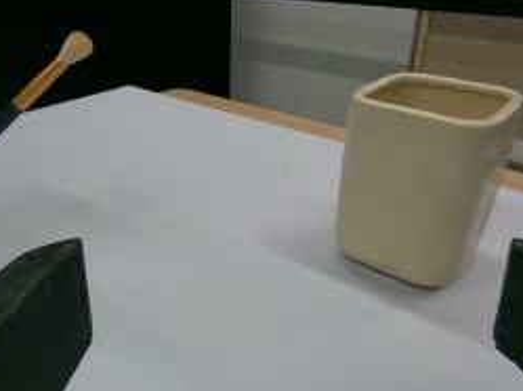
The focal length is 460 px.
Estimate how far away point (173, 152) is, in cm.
46.4
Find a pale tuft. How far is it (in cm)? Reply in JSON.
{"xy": [76, 47], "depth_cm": 23.6}
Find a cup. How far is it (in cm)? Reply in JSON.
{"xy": [427, 175], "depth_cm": 23.7}
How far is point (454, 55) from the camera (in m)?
1.322
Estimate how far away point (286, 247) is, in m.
0.318
